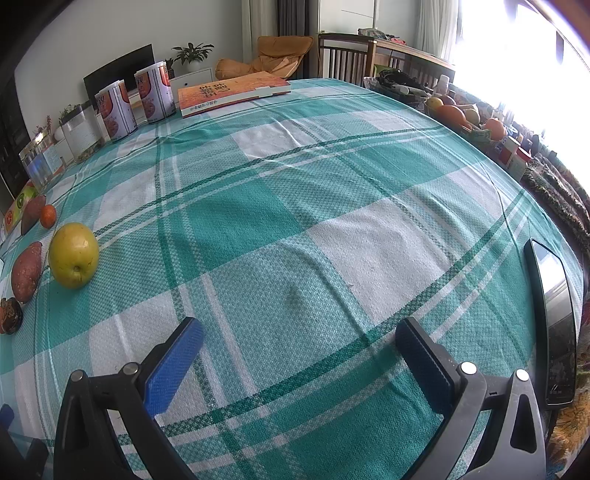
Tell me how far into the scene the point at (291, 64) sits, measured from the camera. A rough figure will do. Roughly 122cm from the viewpoint.
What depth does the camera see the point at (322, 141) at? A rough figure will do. Depth: 22cm.
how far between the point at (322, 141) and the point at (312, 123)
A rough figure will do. Somewhere around 5cm.
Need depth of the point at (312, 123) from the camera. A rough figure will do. Around 25cm.
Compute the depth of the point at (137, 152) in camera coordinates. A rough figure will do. It's 24cm away.
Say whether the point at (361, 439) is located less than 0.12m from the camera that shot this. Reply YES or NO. YES.
